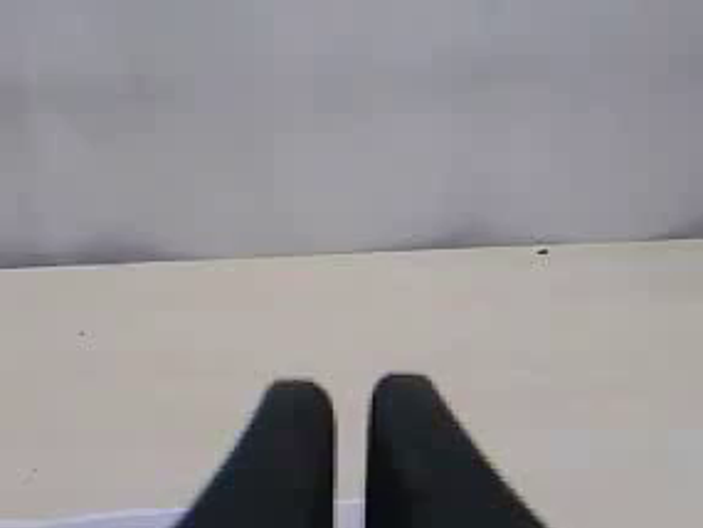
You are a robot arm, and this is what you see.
the point at 627,489 distance to camera: 0.519 meters.
the point at 420,524 to the point at 627,489 dist: 0.451 meters.
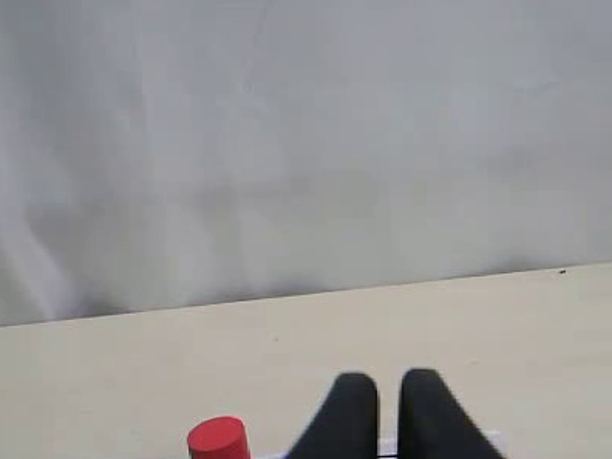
the point at 469,427 distance to camera: 0.095 meters.
the point at 237,186 to the point at 260,326 dist: 0.134 meters.
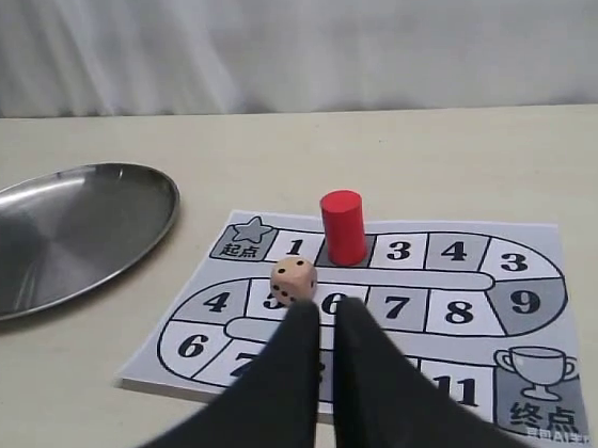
the point at 327,148 distance to camera: 0.625 meters.
the point at 1,305 to the point at 327,148 dist: 0.368 meters.
